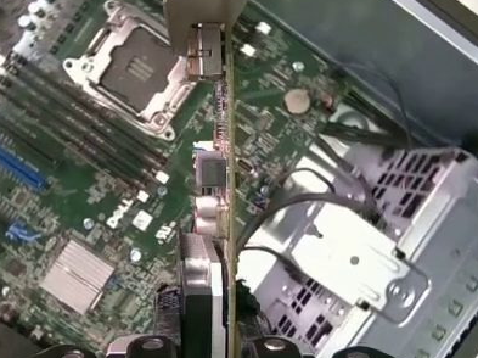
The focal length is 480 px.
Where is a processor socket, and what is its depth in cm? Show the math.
Position in the image: (129, 70)
Edges: (94, 38), (182, 101)
Apparent span = sqrt((182 - 94)^2 + (101 - 38)^2) = 108 px
Physical span ≈ 8.3 cm
Distance from the camera = focal length * physical span / apparent span = 480 * 8.3 / 108 = 36.9 cm
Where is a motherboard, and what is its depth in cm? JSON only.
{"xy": [24, 175], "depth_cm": 36.2}
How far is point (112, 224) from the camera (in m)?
0.375
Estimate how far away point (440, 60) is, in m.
0.255
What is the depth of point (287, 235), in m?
0.390
